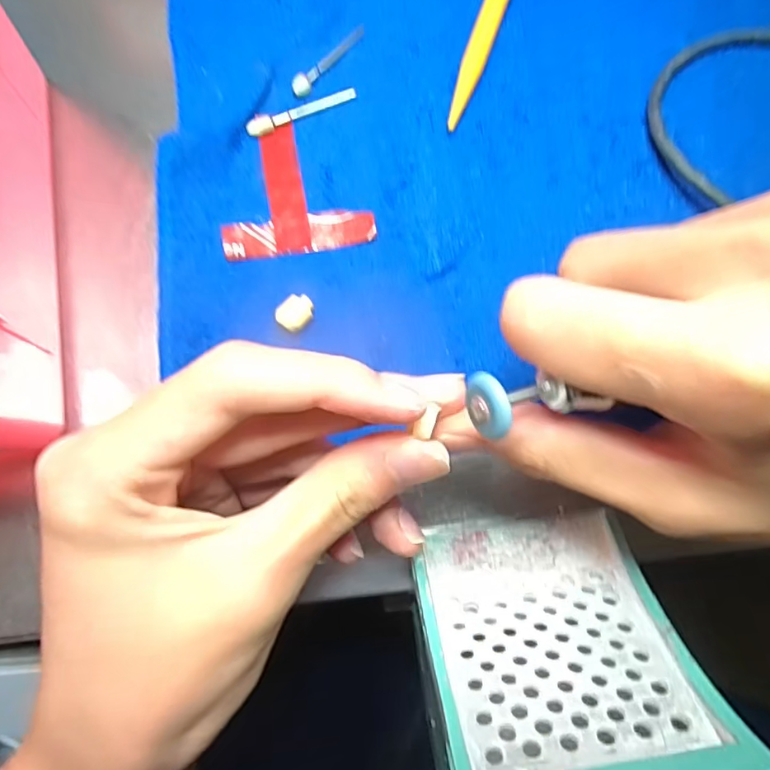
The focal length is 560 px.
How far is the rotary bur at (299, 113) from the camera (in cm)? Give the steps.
Edge pixels: (246, 131), (355, 90)
Actual size ≈ 4.7 cm
Size in the image = sqrt((355 - 246)^2 + (131 - 90)^2) = 116 px
Depth = focal length * actual size / size in the image = 560 * 4.7 / 116 = 22.7 cm
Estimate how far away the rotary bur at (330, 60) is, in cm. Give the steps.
Edge pixels: (361, 27), (295, 96)
Actual size ≈ 4.0 cm
Size in the image = sqrt((361 - 295)^2 + (96 - 27)^2) = 95 px
Depth = focal length * actual size / size in the image = 560 * 4.0 / 95 = 23.6 cm
